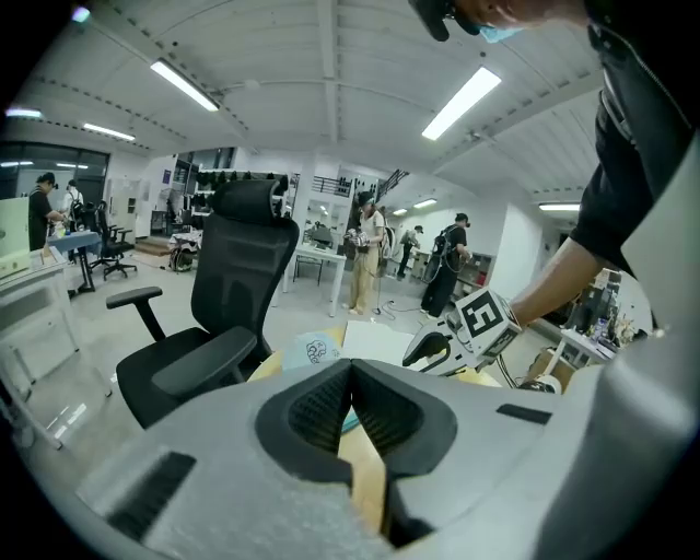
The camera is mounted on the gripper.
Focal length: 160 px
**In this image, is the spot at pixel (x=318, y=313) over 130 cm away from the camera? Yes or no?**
yes

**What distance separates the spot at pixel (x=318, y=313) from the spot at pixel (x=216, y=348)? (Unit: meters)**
Best guess: 1.856 m.

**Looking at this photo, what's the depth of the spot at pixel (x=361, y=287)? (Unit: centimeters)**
The camera is 222.3 cm from the spot at pixel (x=361, y=287).

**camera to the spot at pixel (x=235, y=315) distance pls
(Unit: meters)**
0.562 m or so.

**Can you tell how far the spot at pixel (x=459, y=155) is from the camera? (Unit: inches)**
That's 80.4 in.

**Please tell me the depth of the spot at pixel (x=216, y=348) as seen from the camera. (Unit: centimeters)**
Depth: 26.8 cm.

